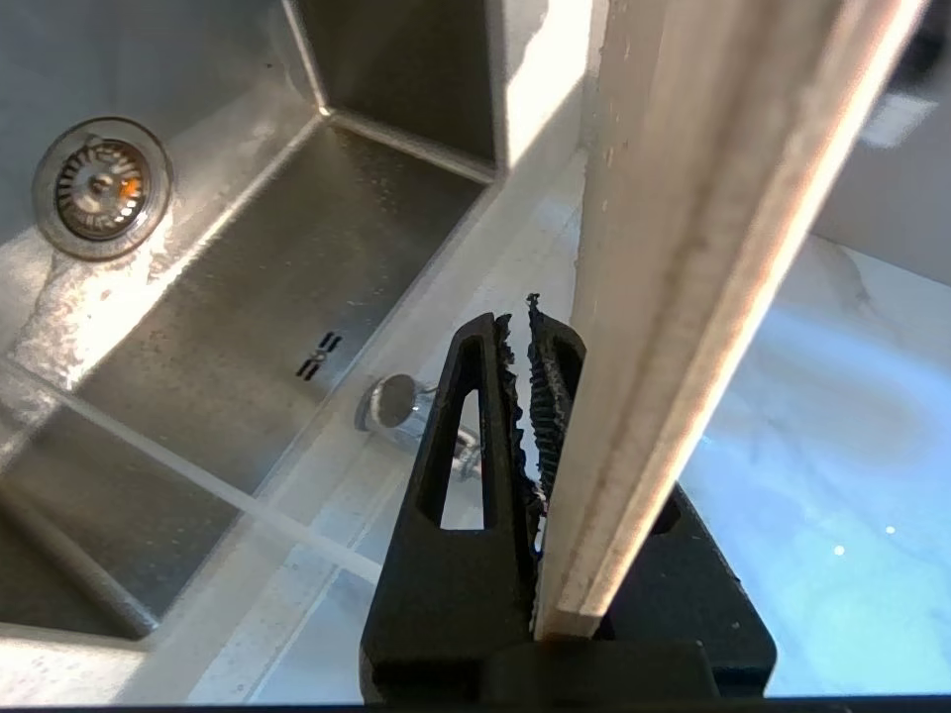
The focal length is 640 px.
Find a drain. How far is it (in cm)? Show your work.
Pixel: (103, 174)
Opposite edges: (49, 240), (153, 137)
Apparent span = √((153 - 49)² + (240 - 137)²) = 146 px
Physical span ≈ 11.6 cm
Distance from the camera = focal length · physical span / apparent span = 640 · 11.6 / 146 = 50.8 cm
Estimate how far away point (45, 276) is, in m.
0.493
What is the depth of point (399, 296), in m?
0.582
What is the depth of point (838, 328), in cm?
64.6
